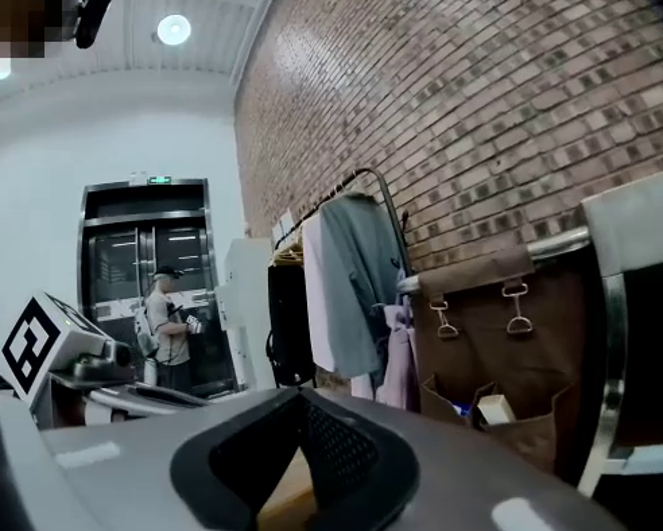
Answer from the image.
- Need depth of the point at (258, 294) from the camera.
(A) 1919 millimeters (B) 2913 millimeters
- A
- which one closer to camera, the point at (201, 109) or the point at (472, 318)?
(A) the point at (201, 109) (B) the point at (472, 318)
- B
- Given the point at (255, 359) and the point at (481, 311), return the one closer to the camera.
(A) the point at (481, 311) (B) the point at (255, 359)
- A
